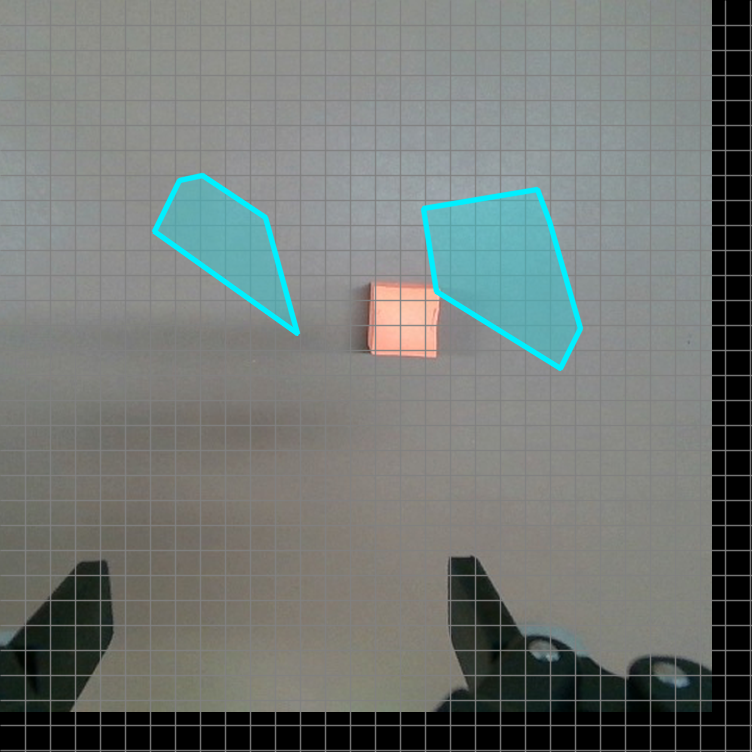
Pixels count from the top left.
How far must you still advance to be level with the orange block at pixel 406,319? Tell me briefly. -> Close to 37.1 centimeters.
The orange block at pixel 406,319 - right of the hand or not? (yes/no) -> Yes.
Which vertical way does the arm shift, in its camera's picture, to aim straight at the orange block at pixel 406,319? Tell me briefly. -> Direction: up.
